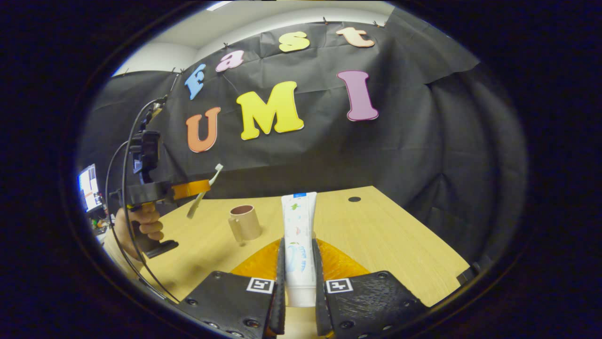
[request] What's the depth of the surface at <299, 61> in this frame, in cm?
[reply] ~65 cm
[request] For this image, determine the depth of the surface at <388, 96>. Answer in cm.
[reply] ~56 cm
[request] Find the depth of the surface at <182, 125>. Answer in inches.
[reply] ~32 in
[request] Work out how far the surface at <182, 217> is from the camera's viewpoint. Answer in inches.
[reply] ~21 in
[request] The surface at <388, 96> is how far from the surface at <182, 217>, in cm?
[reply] ~120 cm
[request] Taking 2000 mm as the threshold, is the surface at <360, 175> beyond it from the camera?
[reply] no
